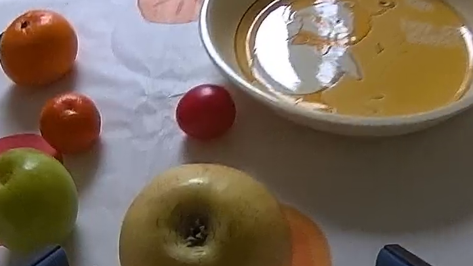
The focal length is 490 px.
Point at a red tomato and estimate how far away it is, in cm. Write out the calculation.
Location: (205, 109)
Edge pixels: (178, 127), (233, 99)
Apparent size = √((233 − 178)² + (127 − 99)²) = 62 px
Actual size ≈ 3.5 cm
Distance from the camera = focal length × actual size ÷ apparent size = 490 × 3.5 ÷ 62 = 27.7 cm
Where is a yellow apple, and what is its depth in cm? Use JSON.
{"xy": [205, 246], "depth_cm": 18.0}
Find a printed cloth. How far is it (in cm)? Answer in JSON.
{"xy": [443, 203], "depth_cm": 23.4}
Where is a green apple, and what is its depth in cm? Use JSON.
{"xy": [28, 206], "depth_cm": 22.1}
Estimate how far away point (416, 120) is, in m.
0.228
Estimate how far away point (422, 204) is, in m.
0.236
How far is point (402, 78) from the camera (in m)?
0.284
